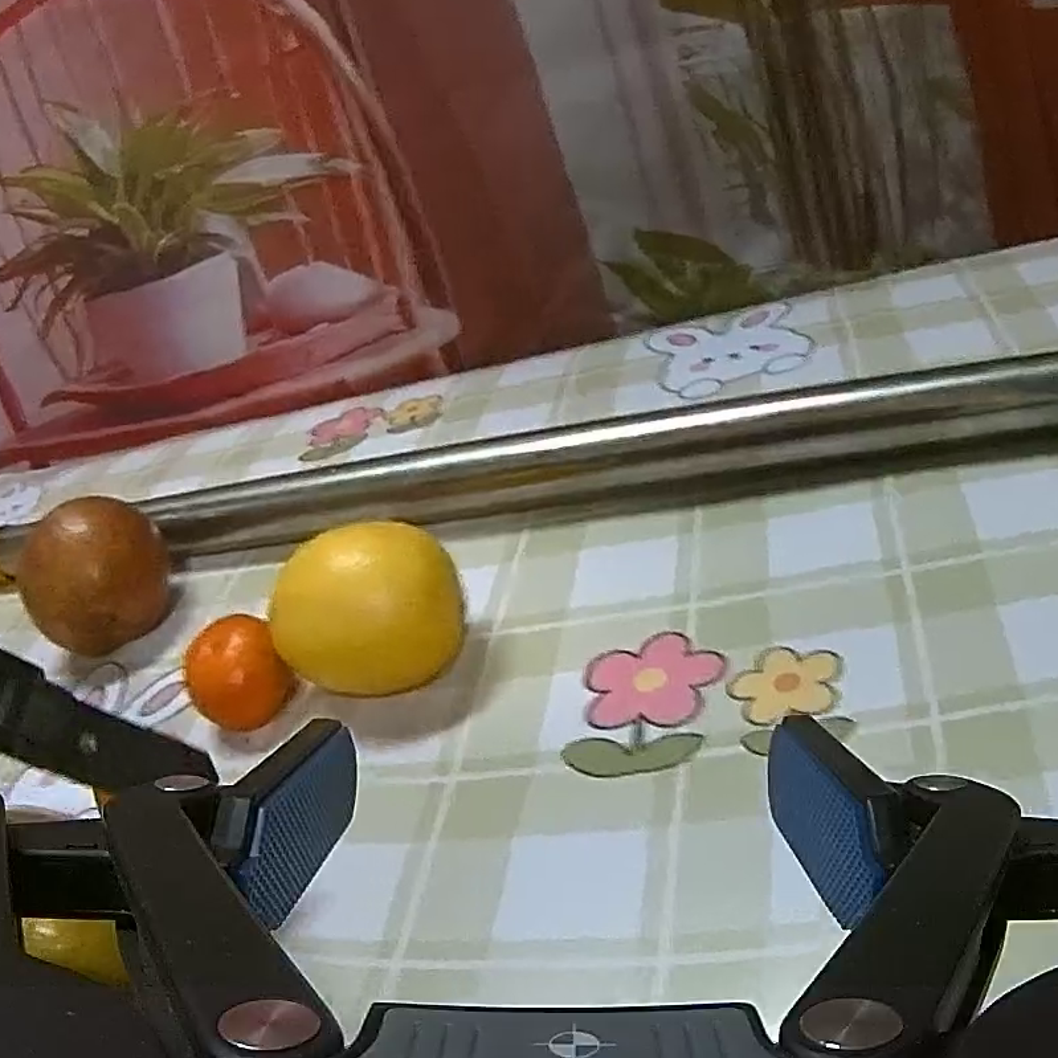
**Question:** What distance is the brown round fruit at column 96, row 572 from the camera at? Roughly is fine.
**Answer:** 36 centimeters.

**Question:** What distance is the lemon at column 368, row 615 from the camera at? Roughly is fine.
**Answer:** 28 centimeters.

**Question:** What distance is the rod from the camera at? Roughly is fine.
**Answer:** 34 centimeters.

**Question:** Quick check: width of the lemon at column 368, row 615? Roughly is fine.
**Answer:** 6 centimeters.

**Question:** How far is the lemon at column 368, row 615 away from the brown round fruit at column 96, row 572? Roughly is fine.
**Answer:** 15 centimeters.

